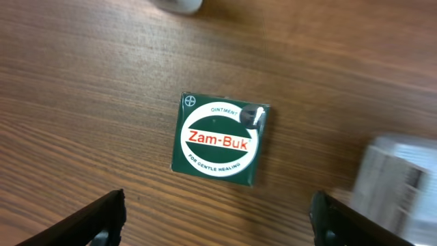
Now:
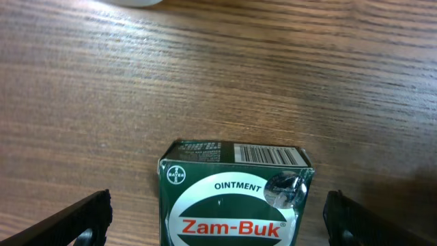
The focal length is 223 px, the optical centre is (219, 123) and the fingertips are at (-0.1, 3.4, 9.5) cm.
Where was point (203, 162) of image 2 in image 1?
[205, 93]
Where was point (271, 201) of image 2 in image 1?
[243, 123]
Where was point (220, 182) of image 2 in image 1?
[214, 107]
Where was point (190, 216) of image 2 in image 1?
[195, 128]
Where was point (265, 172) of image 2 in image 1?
[240, 103]
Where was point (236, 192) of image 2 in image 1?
[223, 114]
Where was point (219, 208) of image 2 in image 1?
[212, 125]
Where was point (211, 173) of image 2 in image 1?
[210, 101]
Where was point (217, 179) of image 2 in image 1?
[213, 105]
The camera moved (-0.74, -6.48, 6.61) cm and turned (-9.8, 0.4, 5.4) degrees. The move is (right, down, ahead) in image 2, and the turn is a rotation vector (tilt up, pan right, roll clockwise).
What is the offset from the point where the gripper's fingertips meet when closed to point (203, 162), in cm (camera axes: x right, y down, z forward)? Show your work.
In image 1: (205, 93)
Lens distortion: small
Without the rotation = (205, 93) rotated by (9.8, -0.4, -5.4) degrees = (198, 54)
Disparity in y = 54 − 162 = -108 px
Pixels from centre = 54 − 123 = -69 px
Depth = (focal length × move down − pixels from centre × move ahead) ÷ disparity = (223 × (-6.48) − (-69) × 6.61) ÷ (-108) = (-1445.04 − (-456.09)) ÷ (-108) = -988.95 ÷ (-108) = 9.2 cm
Right of the camera = (x − centre x) × depth ÷ focal length = (203 − 219) × 9.2 ÷ 223 = -0.7 cm
Down from the camera = (y − centre y) × depth ÷ focal length = (162 − 123) × 9.2 ÷ 223 = 1.6 cm
Offset = (right, down, depth) − fingertips = (-0.7, 1.6, 9.2) − (-0.1, 3.4, 9.5) = (-0.6, -1.8, -0.3) cm
Between the fingers? maybe
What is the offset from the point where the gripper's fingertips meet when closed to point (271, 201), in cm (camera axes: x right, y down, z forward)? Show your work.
In image 1: (243, 123)
Lens distortion: small
Without the rotation = (243, 123) rotated by (9.8, -0.4, -5.4) degrees = (240, 82)
Disparity in y = 82 − 201 = -119 px
Pixels from centre = 82 − 123 = -41 px
Depth = (focal length × move down − pixels from centre × move ahead) ÷ disparity = (223 × (-6.48) − (-41) × 6.61) ÷ (-119) = (-1445.04 − (-271.01)) ÷ (-119) = -1174.03 ÷ (-119) = 9.9 cm
Right of the camera = (x − centre x) × depth ÷ focal length = (271 − 219) × 9.9 ÷ 223 = 2.3 cm
Down from the camera = (y − centre y) × depth ÷ focal length = (201 − 123) × 9.9 ÷ 223 = 3.5 cm
Offset = (right, down, depth) − fingertips = (2.3, 3.5, 9.9) − (-0.1, 3.4, 9.5) = (2.4, 0.1, 0.4) cm
Between the fingers? maybe
